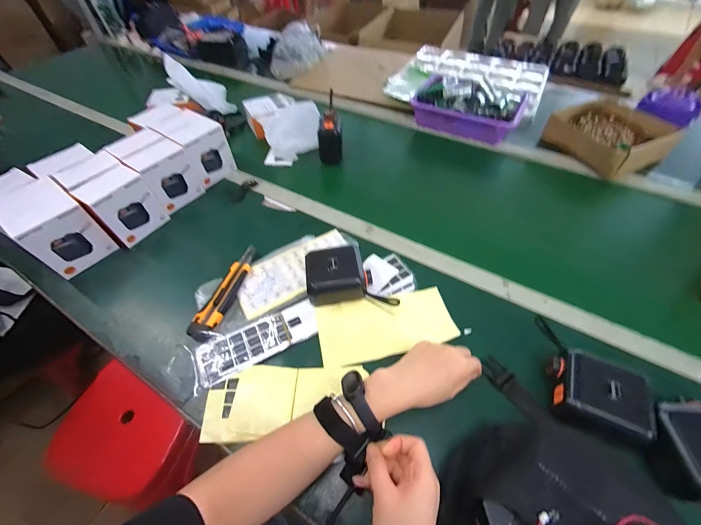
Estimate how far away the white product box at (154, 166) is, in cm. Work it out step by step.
Edge pixels: (129, 136), (195, 199)
Physical span across the view ~ 19.7 cm
Apparent span = sqrt((195 - 129)**2 + (199 - 136)**2) = 91 px
Focal length ~ 300 px
Depth = focal length * physical span / apparent span = 300 * 19.7 / 91 = 64.9 cm
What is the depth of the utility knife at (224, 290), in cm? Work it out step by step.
Edge pixels: (253, 247), (195, 339)
Physical span across the view ~ 18.4 cm
Apparent span = sqrt((253 - 195)**2 + (339 - 247)**2) = 109 px
Depth = focal length * physical span / apparent span = 300 * 18.4 / 109 = 50.6 cm
